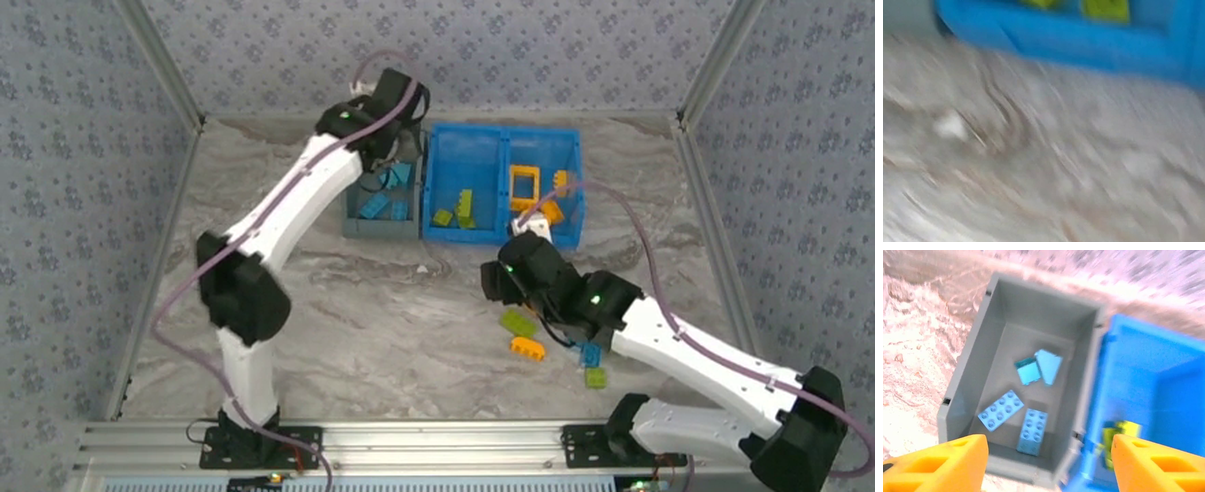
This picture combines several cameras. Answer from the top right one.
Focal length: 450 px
Depth of the blue bin at (1086, 31) from the viewer? No need to be exact. Answer: 26 centimeters
Report the depth difference of the spot at pixel (1000, 65) with respect to the spot at pixel (1160, 121). No need to be exact. Answer: 5 centimeters
Camera-to-spot at pixel (1114, 178) range? No need to be exact. Answer: 28 centimeters
Please report the distance between the lens and the spot at pixel (1035, 56). No need to be exact. Answer: 30 centimeters
The blue bin at (1086, 31) from the spot at pixel (1114, 178), distance? No need to be exact. Answer: 9 centimeters
Can you measure the spot at pixel (900, 195) to the spot at pixel (1160, 121)? No need to be exact. Answer: 18 centimeters
how far the spot at pixel (1000, 65) from the spot at pixel (913, 8)
No need to be exact. Answer: 7 centimeters
